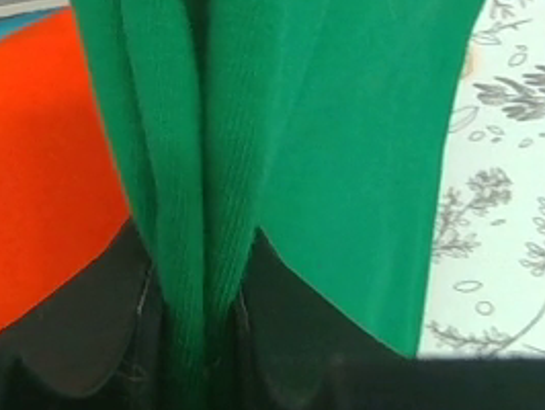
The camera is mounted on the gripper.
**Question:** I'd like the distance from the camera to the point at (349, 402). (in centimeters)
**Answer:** 3.9 cm

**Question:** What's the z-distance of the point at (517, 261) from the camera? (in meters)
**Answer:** 0.365 m

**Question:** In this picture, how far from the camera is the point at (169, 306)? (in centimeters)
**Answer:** 9.7 cm

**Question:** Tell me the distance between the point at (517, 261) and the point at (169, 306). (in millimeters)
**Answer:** 293 mm

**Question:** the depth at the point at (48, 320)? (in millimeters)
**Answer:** 86 mm

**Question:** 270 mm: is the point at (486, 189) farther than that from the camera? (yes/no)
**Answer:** yes

